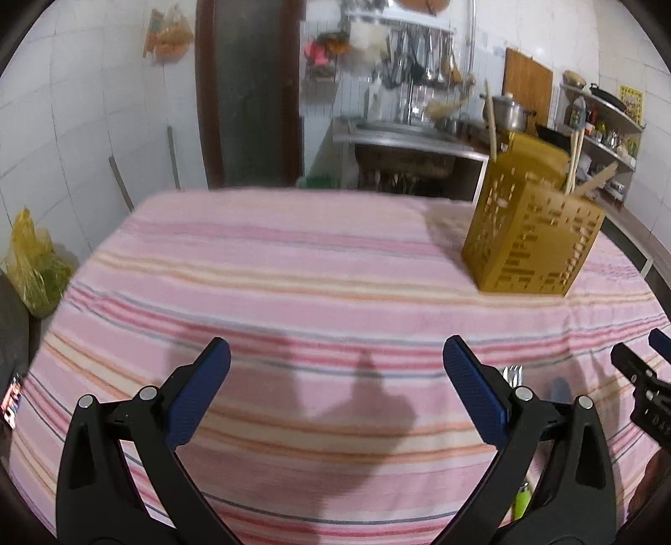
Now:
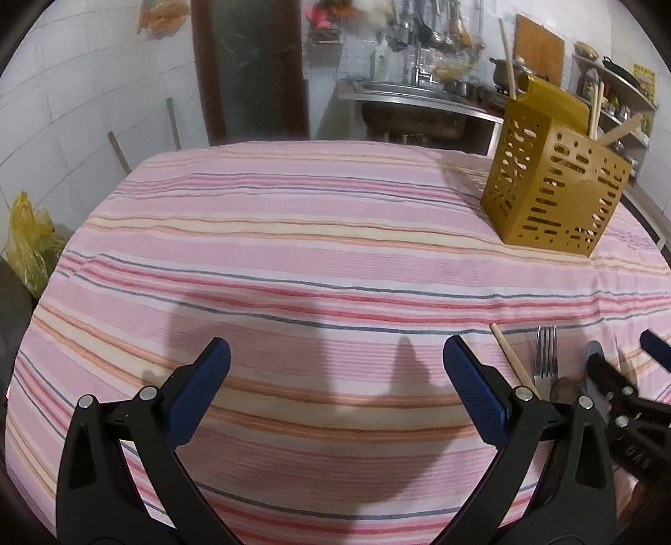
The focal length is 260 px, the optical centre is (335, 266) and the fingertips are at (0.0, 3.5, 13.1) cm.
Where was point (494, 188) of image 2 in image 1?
[473, 241]
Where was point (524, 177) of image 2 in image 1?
[500, 233]
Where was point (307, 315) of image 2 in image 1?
[305, 361]
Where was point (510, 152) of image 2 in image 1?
[488, 209]
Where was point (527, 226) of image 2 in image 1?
[502, 276]
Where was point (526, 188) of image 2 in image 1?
[500, 243]
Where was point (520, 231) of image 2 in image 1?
[496, 281]
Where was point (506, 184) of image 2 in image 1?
[484, 238]
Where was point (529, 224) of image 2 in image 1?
[504, 274]
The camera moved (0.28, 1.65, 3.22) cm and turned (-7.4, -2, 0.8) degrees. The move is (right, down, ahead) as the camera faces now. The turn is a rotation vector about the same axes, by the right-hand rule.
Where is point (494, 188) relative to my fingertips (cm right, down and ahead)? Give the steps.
In image 1: (473, 241)
Lens distortion: too large to triangulate
Depth by eye ≈ 22.6 cm
Right of the camera ≈ 16.7 cm
Down from the camera ≈ -8.2 cm
From the fingertips = (right, down, depth) − fingertips = (16.7, -8.2, 22.6) − (0.0, 3.5, 13.1) = (16.7, -11.7, 9.5) cm
Between the fingers? no
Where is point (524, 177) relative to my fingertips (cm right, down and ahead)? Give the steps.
In image 1: (500, 233)
Lens distortion: too large to triangulate
Depth by eye ≈ 17.0 cm
Right of the camera ≈ 16.4 cm
Down from the camera ≈ -7.8 cm
From the fingertips = (right, down, depth) − fingertips = (16.4, -7.8, 17.0) − (0.0, 3.5, 13.1) = (16.4, -11.3, 3.9) cm
Between the fingers? no
